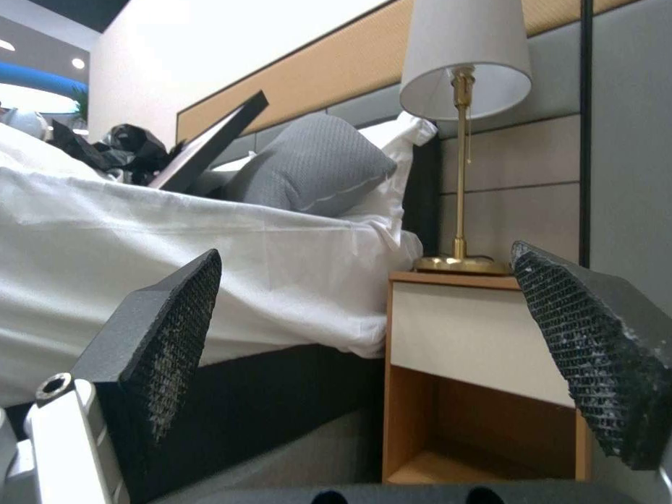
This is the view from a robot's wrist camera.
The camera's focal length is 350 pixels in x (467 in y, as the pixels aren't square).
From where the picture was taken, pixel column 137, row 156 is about 107.2 centimetres away.
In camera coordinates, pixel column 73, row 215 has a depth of 41.9 centimetres.
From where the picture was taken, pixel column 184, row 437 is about 42.9 centimetres away.
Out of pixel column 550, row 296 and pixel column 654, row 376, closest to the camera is pixel column 654, row 376.
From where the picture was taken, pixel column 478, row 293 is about 58.6 centimetres away.
